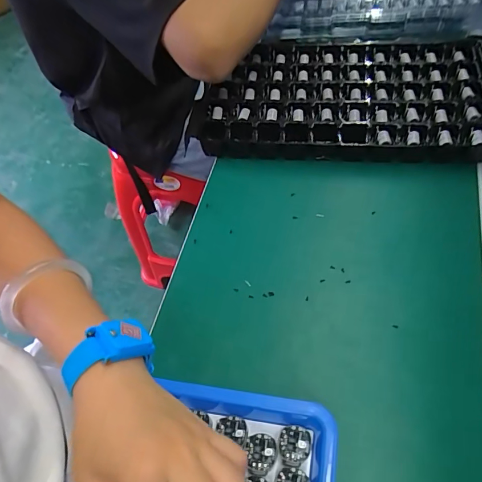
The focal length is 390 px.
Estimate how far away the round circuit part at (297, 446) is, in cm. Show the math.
Edges: (295, 425), (295, 467)
Real size ~ 3.2 cm
Size in the image = 467 - 425 = 42 px
Depth = focal length * real size / size in the image = 390 * 3.2 / 42 = 29.7 cm
